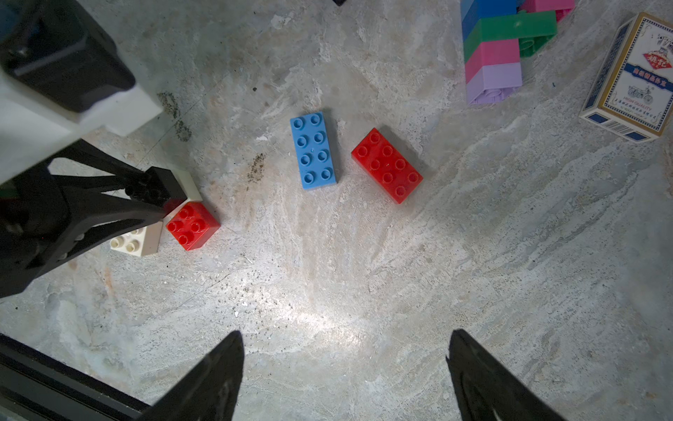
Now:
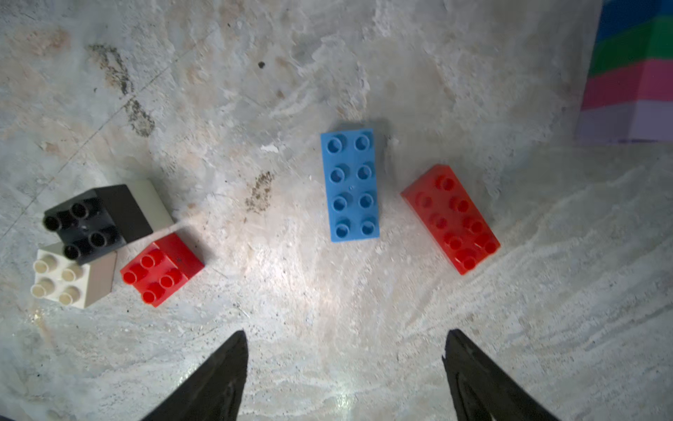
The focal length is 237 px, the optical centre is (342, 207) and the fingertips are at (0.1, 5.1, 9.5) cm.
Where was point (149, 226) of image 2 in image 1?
[185, 192]
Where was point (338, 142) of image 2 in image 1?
[300, 121]
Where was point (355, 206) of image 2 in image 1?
[315, 161]
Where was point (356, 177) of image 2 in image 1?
[314, 142]
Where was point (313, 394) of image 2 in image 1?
[304, 329]
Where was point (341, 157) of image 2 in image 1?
[303, 130]
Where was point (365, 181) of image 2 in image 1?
[320, 143]
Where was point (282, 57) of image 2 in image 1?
[266, 83]
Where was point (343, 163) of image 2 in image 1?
[305, 134]
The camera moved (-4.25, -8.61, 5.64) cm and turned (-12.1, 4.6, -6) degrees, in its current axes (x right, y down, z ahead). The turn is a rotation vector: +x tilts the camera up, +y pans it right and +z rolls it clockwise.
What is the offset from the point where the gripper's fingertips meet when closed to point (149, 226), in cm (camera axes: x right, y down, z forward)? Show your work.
Same point in image 1: (185, 192)
Lens distortion: small
With the camera's turn undone = (185, 192) rotated by (12.1, -4.6, 6) degrees = (153, 118)
Parallax in y = 118 - 226 = -108 px
Pixels from centre = 118 - 207 = -89 px
Depth = (focal length * move down - pixels from centre * move ahead) / parallax = (237 * (-8.61) - (-89) * 5.64) / (-108) = (-2040.57 - (-501.96)) / (-108) = -1538.61 / (-108) = 14.2 cm
Right of the camera = (x - centre x) * depth / focal length = (149 - 342) * 14.2 / 237 = -11.6 cm
Down from the camera = (y - centre y) * depth / focal length = (226 - 207) * 14.2 / 237 = 1.1 cm
From the fingertips = (right, down, depth) - fingertips = (-11.6, 1.1, 14.2) - (0.1, 5.1, 9.5) = (-11.7, -4.0, 4.7) cm
If I closed now, would that point be between the fingertips? no
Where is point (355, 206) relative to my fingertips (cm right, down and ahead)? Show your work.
Same point in image 1: (315, 161)
Lens distortion: small
With the camera's turn undone = (315, 161) rotated by (12.1, -4.6, 6) degrees = (301, 101)
Parallax in y = 101 - 206 = -105 px
Pixels from centre = 101 - 207 = -106 px
Depth = (focal length * move down - pixels from centre * move ahead) / parallax = (237 * (-8.61) - (-106) * 5.64) / (-105) = (-2040.57 - (-597.84)) / (-105) = -1442.73 / (-105) = 13.7 cm
Right of the camera = (x - centre x) * depth / focal length = (355 - 342) * 13.7 / 237 = 0.8 cm
Down from the camera = (y - centre y) * depth / focal length = (206 - 207) * 13.7 / 237 = -0.1 cm
From the fingertips = (right, down, depth) - fingertips = (0.8, -0.1, 13.7) - (0.1, 5.1, 9.5) = (0.7, -5.2, 4.2) cm
If I closed now, would that point be between the fingertips? no
